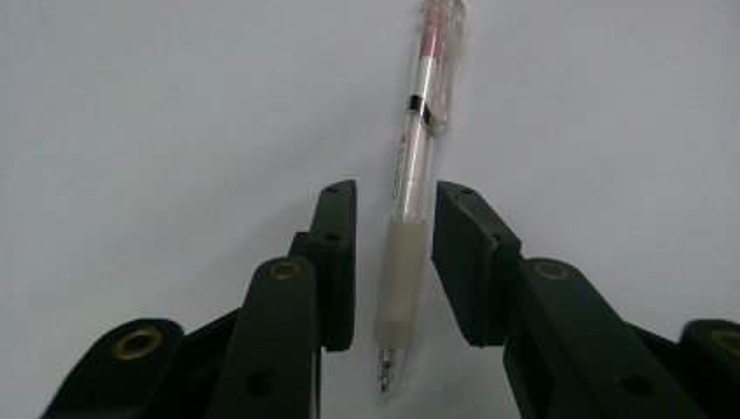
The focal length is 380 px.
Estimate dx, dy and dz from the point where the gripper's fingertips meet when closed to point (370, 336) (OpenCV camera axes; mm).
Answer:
(-10, 39, 12)

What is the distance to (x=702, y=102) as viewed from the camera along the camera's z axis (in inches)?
4.83

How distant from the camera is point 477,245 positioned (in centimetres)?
8.0

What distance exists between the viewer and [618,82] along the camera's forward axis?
128 mm

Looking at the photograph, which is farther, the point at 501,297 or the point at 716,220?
the point at 716,220

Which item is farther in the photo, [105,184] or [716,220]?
[105,184]

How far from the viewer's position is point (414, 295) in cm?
11.0

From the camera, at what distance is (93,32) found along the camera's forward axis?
6.62 inches

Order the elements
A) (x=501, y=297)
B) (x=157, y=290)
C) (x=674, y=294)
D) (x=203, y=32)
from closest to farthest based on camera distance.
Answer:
(x=501, y=297)
(x=674, y=294)
(x=157, y=290)
(x=203, y=32)

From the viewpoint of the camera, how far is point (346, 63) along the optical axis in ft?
0.478

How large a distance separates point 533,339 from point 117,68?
0.187m

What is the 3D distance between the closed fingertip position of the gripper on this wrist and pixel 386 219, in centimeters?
1.9

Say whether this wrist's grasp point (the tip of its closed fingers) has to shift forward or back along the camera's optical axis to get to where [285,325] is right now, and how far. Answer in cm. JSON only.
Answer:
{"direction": "back", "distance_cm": 5.3}

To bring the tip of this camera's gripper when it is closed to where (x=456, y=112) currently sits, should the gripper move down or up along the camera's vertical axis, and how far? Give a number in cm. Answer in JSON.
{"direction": "up", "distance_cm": 3.7}

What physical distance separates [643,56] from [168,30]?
0.185 meters

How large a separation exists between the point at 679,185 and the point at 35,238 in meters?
0.235

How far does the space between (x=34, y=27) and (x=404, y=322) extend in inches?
8.34

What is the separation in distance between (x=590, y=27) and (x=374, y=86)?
0.261 ft

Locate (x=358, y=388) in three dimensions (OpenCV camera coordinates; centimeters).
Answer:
(-0.4, 5.7, 12.1)

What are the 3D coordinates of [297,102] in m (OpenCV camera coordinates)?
(-0.028, -0.041, 0.146)

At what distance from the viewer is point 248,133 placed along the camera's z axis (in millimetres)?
146

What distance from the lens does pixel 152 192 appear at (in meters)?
0.147

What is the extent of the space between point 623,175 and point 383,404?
0.107 metres

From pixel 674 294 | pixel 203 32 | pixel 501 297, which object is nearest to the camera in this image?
pixel 501 297

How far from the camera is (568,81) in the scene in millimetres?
131

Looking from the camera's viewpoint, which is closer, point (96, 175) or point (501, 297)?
point (501, 297)

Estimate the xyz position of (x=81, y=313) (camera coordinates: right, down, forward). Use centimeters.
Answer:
(-10.9, 3.9, 14.1)
